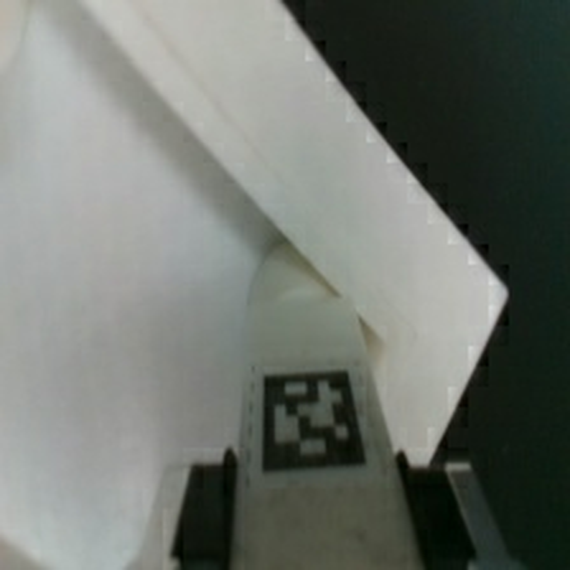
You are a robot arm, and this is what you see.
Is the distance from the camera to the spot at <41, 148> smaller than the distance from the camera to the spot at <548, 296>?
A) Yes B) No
A
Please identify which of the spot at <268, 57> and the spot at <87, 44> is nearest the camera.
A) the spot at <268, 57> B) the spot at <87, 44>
A
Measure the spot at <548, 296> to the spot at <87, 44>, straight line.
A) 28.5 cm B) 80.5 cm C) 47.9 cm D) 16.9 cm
D
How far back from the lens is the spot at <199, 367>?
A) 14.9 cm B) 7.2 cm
A
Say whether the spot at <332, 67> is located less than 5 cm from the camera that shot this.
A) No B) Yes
A
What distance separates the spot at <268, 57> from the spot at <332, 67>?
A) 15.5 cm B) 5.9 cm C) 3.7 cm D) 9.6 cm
C
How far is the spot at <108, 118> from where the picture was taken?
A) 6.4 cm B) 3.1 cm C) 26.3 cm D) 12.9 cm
D
